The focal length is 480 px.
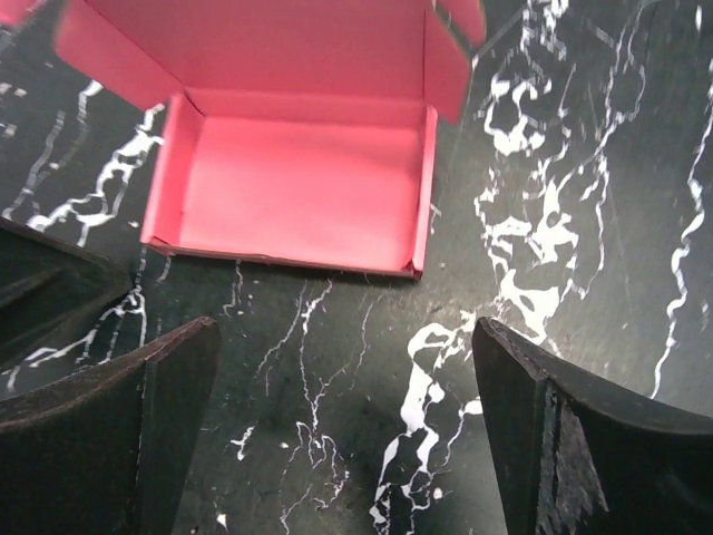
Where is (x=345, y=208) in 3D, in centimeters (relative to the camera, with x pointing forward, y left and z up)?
(24.2, 0.5, 2.9)

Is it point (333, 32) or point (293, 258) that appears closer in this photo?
point (333, 32)

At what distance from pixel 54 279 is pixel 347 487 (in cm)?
15.5

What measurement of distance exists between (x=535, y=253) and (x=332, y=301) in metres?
0.099

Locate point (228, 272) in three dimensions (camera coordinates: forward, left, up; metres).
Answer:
(0.242, 0.063, -0.003)

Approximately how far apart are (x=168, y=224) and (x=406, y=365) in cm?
13.3

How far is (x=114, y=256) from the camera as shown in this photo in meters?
0.252

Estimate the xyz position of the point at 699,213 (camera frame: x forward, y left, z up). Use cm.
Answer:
(22.2, -16.2, 2.6)

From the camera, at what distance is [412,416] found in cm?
21.8

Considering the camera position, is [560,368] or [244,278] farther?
[244,278]

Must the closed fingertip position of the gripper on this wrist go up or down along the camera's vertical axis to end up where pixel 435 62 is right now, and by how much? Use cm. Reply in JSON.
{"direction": "up", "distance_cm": 9.8}

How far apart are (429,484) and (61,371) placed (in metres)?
0.187

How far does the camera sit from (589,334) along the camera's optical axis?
0.217 meters

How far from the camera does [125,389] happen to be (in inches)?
3.62

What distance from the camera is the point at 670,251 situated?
22.0 cm

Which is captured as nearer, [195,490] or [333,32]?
[333,32]

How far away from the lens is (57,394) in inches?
3.46

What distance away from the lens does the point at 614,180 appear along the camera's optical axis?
0.230 metres

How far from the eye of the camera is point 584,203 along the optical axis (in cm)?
23.0

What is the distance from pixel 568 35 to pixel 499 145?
2.85 inches

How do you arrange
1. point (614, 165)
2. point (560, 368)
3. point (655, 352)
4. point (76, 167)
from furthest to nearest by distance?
point (76, 167) > point (614, 165) > point (655, 352) > point (560, 368)

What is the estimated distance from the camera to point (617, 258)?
22.2 centimetres

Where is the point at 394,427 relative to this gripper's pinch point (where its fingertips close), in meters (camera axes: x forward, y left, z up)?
(0.069, -0.022, -0.053)

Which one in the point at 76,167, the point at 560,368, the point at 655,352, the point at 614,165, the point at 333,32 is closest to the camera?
the point at 560,368

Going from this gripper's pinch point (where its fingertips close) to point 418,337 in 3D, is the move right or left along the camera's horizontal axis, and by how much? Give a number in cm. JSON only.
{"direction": "right", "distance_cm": 3.3}

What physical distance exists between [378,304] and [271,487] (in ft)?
0.317

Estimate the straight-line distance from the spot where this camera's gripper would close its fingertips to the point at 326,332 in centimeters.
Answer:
8.3
